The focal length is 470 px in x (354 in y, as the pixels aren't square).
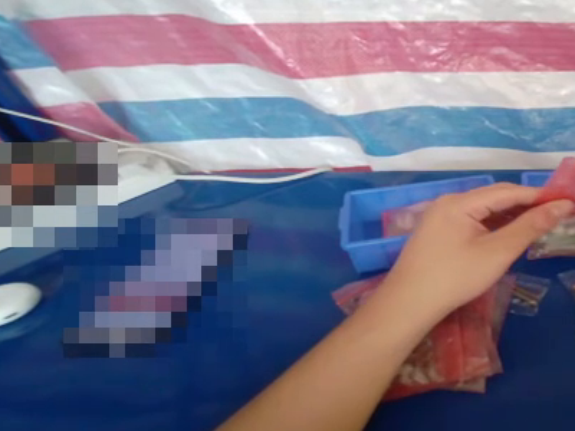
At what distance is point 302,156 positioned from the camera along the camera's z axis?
0.67 m

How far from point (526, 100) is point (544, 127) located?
5.0 cm

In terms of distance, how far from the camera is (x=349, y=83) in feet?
1.69

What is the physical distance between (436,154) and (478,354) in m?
0.34

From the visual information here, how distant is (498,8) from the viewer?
1.341 ft

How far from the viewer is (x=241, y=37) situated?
0.50 meters

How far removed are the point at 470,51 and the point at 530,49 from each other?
6.8 cm

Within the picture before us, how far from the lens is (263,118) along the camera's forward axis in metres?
0.64

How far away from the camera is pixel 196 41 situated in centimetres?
56.8

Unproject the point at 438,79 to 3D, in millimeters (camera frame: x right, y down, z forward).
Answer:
(155, -200, 492)

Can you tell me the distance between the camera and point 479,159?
21.49 inches

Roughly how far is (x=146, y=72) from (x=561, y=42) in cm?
49.2

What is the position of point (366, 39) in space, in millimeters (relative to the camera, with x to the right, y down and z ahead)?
(74, -249, 489)

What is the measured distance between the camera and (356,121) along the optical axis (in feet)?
1.76

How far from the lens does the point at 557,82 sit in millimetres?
451

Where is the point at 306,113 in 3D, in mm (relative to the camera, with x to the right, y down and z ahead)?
(19, -164, 599)
